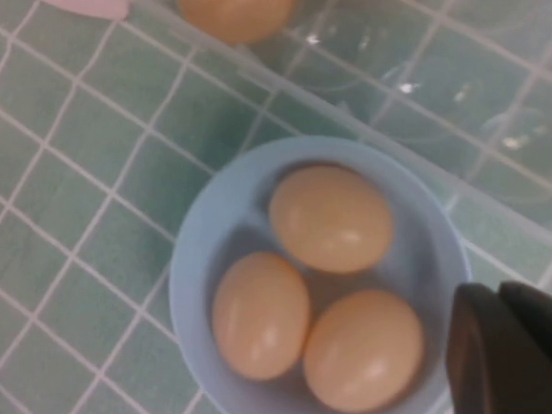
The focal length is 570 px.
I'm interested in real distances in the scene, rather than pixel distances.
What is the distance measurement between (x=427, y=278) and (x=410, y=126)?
6.9cm

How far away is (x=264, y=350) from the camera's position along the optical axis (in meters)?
0.233

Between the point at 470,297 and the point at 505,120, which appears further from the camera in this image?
the point at 505,120

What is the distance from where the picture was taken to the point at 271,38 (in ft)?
0.934

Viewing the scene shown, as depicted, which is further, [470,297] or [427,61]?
[427,61]

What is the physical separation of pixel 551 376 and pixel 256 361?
17.1cm

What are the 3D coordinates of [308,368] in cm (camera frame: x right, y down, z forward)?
(1.3, 6.5, 23.2)

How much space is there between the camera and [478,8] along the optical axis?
0.257 meters

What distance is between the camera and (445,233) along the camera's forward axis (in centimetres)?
23.1

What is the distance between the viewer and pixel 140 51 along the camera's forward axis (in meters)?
0.306

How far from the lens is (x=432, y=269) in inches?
9.71

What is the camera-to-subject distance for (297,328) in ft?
0.779

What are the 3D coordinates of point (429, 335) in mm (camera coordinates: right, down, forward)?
(62, 52, 232)

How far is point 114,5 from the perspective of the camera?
1.010ft

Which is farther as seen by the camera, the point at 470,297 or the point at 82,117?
the point at 82,117

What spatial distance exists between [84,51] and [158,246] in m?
0.115

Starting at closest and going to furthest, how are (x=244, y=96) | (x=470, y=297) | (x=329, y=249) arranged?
1. (x=470, y=297)
2. (x=329, y=249)
3. (x=244, y=96)

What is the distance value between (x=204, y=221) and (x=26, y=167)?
129mm

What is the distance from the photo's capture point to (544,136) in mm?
248

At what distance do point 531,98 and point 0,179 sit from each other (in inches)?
10.82

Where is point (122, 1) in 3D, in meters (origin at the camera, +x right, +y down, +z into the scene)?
(-0.081, -0.109, 0.308)

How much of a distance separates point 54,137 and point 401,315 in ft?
0.683

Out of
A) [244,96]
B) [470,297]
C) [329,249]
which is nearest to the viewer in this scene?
[470,297]
